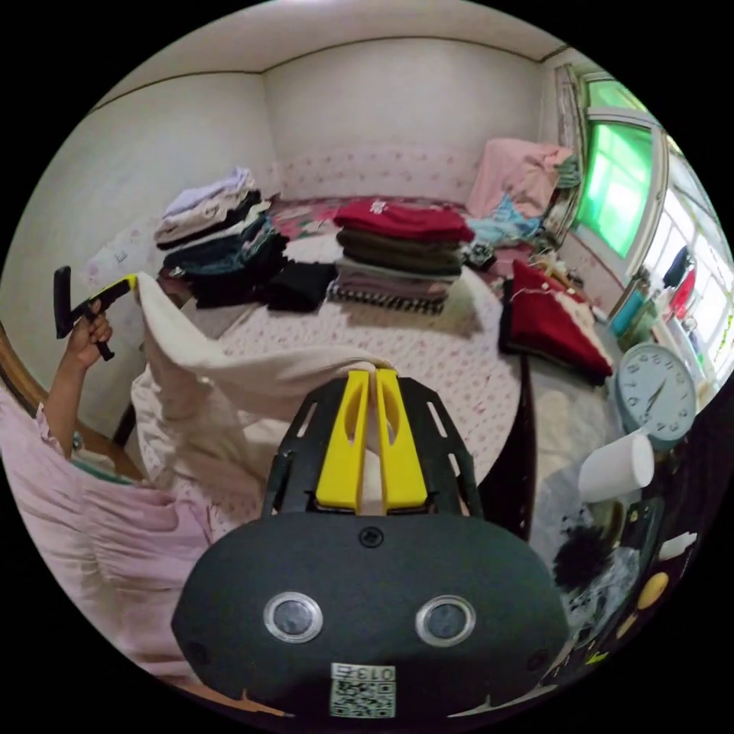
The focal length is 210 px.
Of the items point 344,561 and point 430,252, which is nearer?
point 344,561

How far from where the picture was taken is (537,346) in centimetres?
57.4

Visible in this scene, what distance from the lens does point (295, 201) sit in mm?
2843

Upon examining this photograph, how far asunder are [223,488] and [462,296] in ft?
3.82

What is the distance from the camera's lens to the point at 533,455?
46.7cm

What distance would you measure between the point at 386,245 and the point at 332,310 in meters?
0.34

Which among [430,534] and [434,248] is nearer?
[430,534]

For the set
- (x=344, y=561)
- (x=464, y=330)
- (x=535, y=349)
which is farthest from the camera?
(x=464, y=330)

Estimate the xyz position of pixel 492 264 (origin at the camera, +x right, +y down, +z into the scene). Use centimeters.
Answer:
(82.3, -74.0, 120.0)

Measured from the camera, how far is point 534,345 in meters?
0.58

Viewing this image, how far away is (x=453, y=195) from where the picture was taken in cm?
240.7

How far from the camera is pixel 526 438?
1.727 ft

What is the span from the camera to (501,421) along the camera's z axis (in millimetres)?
562

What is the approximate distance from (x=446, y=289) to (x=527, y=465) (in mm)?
668

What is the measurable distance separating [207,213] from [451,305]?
3.514 ft

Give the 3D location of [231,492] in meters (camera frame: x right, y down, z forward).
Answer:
(-0.388, 0.327, 0.480)

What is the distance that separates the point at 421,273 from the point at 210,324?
1.01 metres

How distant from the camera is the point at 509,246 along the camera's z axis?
144.1 centimetres

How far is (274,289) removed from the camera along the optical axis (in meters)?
0.82

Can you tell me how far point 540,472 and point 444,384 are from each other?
1.260 ft

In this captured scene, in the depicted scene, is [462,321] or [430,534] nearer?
[430,534]

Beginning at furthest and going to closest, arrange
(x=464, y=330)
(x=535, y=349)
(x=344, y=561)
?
(x=464, y=330), (x=535, y=349), (x=344, y=561)

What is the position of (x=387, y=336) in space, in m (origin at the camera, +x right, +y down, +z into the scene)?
(0.064, -0.139, 0.764)
